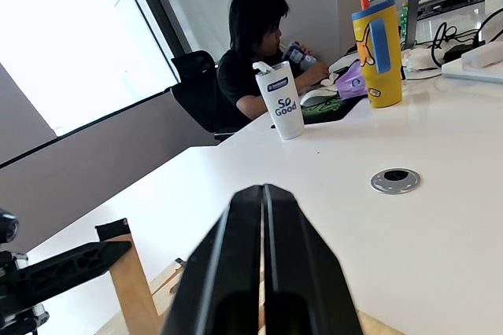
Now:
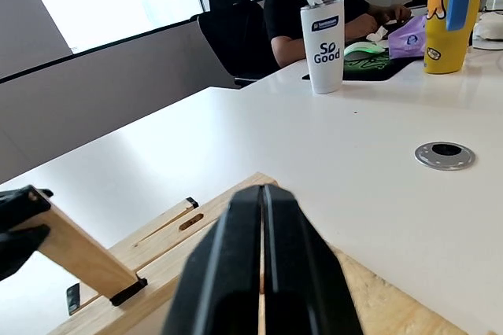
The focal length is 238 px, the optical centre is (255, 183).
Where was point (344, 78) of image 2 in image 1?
[305, 122]
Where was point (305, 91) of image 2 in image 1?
[275, 138]
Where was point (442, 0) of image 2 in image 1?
[369, 50]
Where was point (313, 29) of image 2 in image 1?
[269, 90]
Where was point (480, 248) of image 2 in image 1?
[434, 261]
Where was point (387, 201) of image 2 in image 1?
[353, 231]
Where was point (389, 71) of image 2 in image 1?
[343, 111]
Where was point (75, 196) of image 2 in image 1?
hidden
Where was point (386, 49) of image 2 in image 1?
[337, 92]
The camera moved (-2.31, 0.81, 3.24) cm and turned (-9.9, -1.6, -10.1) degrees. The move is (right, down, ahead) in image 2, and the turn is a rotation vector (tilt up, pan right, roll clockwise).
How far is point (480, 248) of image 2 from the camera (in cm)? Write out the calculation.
In image 1: (434, 261)
Lens distortion: small
Corrected for the turn = (434, 261) rotated by (9.9, 1.6, 10.1) degrees = (423, 248)
Disparity in x = 423 − 480 = -57 px
Pixels from centre = 423 − 255 = 168 px
Depth = (focal length × move right − pixels from centre × move ahead) ÷ disparity = (238 × (-2.31) − 168 × 3.24) ÷ (-57) = (-549.78 − 544.32) ÷ (-57) = -1094.1 ÷ (-57) = 19.2 cm
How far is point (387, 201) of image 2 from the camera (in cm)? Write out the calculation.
In image 1: (353, 231)
Lens distortion: small
Corrected for the turn = (353, 231) rotated by (9.9, 1.6, 10.1) degrees = (352, 206)
Disparity in x = 352 − 387 = -35 px
Pixels from centre = 352 − 255 = 97 px
Depth = (focal length × move right − pixels from centre × move ahead) ÷ disparity = (238 × (-2.31) − 97 × 3.24) ÷ (-35) = (-549.78 − 314.28) ÷ (-35) = -864.06 ÷ (-35) = 24.7 cm
